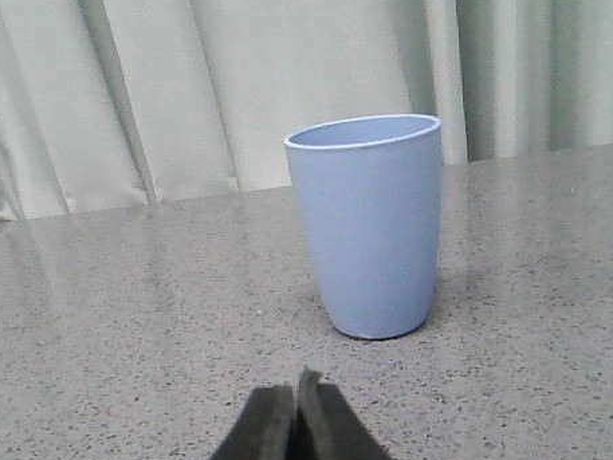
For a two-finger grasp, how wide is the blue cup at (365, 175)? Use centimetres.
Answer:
6.7 centimetres
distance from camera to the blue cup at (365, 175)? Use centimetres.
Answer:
29.7 centimetres
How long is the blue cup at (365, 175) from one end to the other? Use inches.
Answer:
4.8 inches
